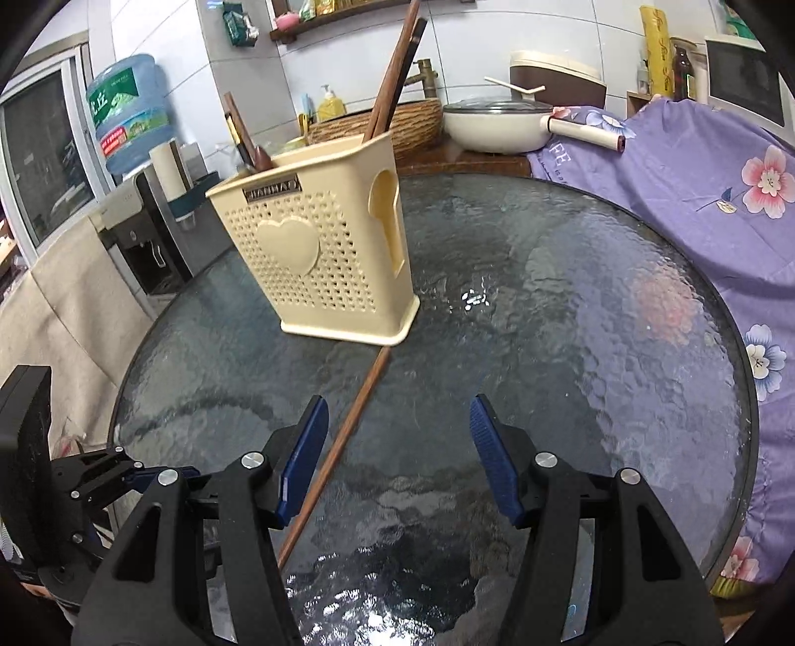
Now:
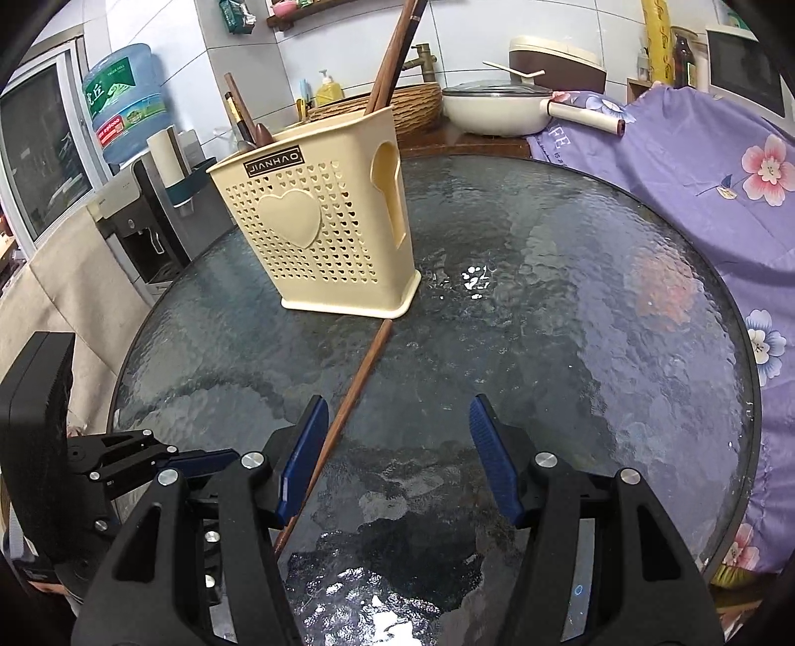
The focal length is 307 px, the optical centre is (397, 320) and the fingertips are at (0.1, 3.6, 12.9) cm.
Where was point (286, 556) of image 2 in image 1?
[285, 576]
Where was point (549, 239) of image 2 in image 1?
[548, 263]
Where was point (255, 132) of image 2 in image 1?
[254, 155]
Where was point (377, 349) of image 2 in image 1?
[375, 376]
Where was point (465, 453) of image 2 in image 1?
[460, 480]
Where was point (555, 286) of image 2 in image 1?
[554, 312]
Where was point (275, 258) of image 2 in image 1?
[274, 283]
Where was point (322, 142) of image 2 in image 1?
[320, 171]
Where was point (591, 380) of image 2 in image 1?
[587, 408]
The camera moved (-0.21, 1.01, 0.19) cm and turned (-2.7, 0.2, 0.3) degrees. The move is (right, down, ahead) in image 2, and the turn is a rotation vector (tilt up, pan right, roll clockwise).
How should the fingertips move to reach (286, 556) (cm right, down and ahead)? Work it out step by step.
In image 1: (285, 576)
Lens distortion: too large to triangulate
Depth by eye ≈ 13.4 cm
Right of the camera ≈ -6.6 cm
Down from the camera ≈ 14.1 cm
From the fingertips = (right, down, depth) - fingertips = (-6.6, 14.1, 13.4) - (0.1, 3.6, 12.9) = (-6.7, 10.5, 0.5) cm
Between the fingers? no
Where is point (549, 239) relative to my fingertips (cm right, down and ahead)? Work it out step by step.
In image 1: (548, 263)
Lens distortion: too large to triangulate
Depth by eye ≈ 29.4 cm
Right of the camera ≈ 16.5 cm
Down from the camera ≈ -8.8 cm
From the fingertips = (right, down, depth) - fingertips = (16.5, -8.8, 29.4) - (0.1, 3.6, 12.9) = (16.4, -12.4, 16.5) cm
Between the fingers? no
